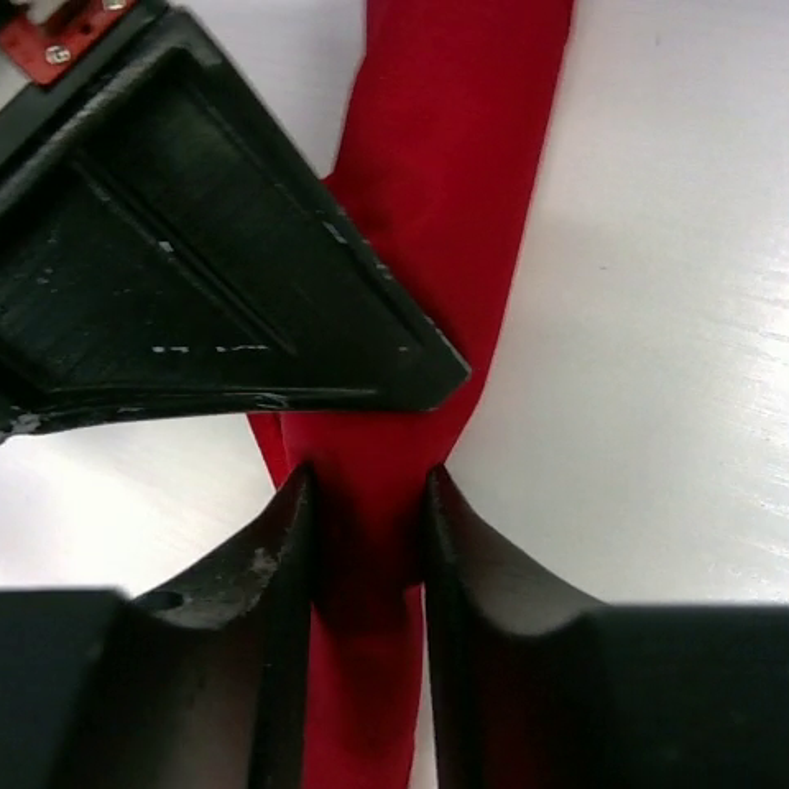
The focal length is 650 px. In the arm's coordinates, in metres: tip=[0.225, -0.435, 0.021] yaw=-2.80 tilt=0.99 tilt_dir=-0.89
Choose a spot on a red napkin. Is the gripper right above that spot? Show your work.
Red napkin: at (456, 83)
Going straight down, the gripper lands at: (362, 479)
Gap right in the picture ≈ 0.026 m
Gap up in the picture ≈ 0.085 m
Picture right, in the arm's axes = (cos(yaw), sin(yaw)) = (cos(-2.80), sin(-2.80)) = (-0.942, -0.335)
Picture up, in the arm's axes = (-sin(yaw), cos(yaw)) = (0.335, -0.942)
Move = gap right × picture right + gap up × picture up = 0.026 × (-0.942, -0.335) + 0.085 × (0.335, -0.942) = (0.004, -0.089) m
New position = tip + move = (0.225, -0.435) + (0.004, -0.089) = (0.229, -0.524) m
Distance to move = √(0.004² + (-0.089)²) = 0.089 m
Lined up (within 0.02 m)? 0.089 ≥ 0.02, so no
